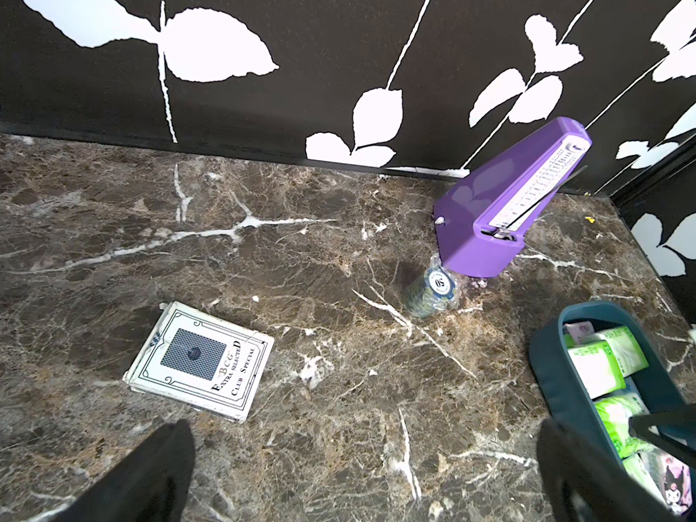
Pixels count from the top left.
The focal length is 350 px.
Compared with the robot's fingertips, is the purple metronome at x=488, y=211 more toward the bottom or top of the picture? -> top
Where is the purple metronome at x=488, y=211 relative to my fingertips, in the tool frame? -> 5.4 in to the right, 2.5 in down, 12.5 in forward
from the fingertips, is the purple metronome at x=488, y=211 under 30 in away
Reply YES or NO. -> YES
